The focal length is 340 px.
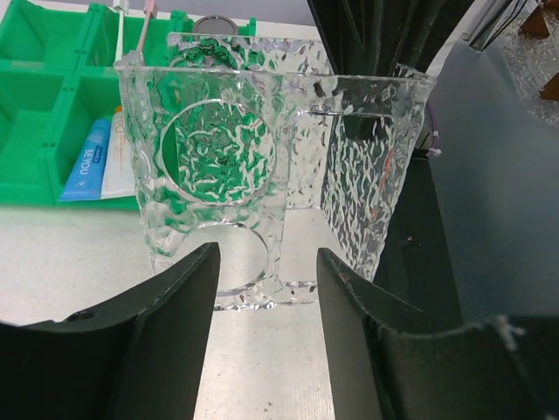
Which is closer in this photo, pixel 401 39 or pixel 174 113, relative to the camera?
pixel 174 113

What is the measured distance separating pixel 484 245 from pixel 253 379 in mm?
381

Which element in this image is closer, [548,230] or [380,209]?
[380,209]

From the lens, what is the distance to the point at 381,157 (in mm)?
130

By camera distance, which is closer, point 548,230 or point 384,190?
point 384,190

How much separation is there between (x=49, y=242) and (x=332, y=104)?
17.83 inches

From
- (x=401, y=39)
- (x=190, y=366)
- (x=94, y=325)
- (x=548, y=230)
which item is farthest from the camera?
(x=548, y=230)

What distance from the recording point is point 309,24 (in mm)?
695

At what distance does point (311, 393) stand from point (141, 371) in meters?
0.373

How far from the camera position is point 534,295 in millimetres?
479

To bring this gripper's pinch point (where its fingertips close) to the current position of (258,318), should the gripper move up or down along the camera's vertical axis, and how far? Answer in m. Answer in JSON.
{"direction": "down", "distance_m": 0.111}

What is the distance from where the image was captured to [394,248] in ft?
1.584

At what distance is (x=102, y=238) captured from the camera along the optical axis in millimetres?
444

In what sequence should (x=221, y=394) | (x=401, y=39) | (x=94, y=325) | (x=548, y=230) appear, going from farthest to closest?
(x=548, y=230), (x=221, y=394), (x=401, y=39), (x=94, y=325)

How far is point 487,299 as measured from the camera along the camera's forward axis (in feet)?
1.539

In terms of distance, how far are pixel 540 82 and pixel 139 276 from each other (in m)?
0.795

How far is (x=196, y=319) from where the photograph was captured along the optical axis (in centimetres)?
11.2

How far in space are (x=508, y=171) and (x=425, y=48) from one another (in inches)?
21.79

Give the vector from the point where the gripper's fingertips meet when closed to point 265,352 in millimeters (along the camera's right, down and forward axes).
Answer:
(-9, 147, 257)

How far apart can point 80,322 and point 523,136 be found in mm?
743

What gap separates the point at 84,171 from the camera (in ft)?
1.391

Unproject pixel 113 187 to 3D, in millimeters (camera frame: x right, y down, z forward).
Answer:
(-200, -32, 418)

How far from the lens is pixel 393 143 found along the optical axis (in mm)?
123

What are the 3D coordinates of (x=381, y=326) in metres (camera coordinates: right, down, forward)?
(0.020, 0.021, 0.065)

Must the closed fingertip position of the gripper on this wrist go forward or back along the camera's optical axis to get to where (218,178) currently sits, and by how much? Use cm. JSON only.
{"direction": "back", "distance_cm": 2.6}

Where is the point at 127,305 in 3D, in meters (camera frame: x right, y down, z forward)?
(-0.036, 0.022, 0.082)

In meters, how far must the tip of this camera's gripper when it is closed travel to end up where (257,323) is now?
0.295
